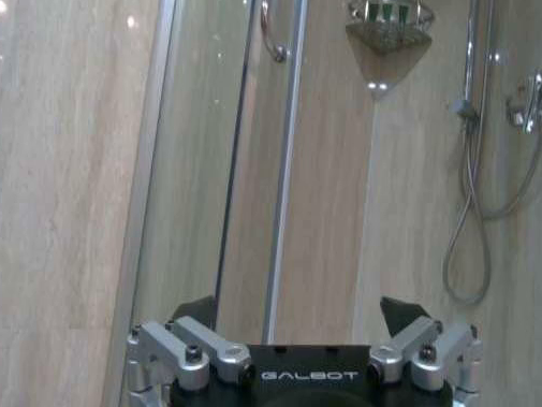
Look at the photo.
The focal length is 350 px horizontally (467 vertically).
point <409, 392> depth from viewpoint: 133 mm
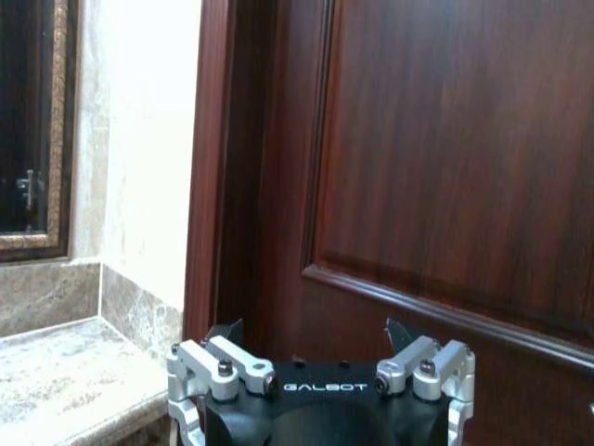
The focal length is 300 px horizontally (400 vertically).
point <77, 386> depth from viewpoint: 554 mm
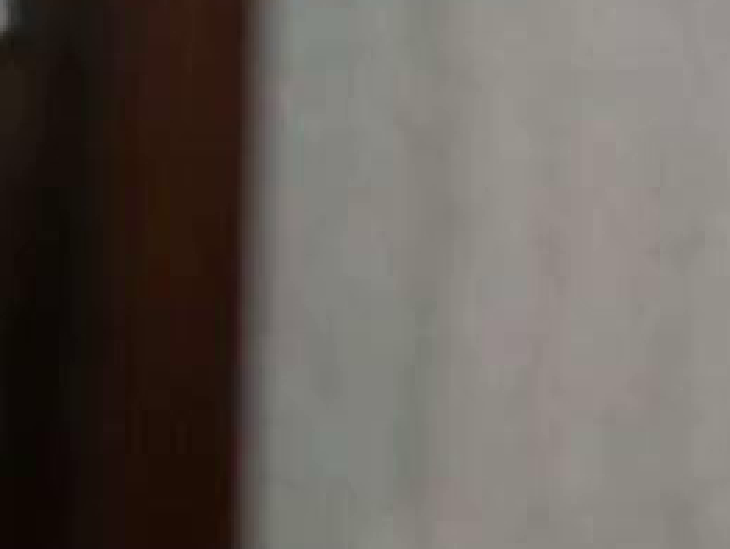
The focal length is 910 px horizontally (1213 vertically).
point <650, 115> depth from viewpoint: 484 mm
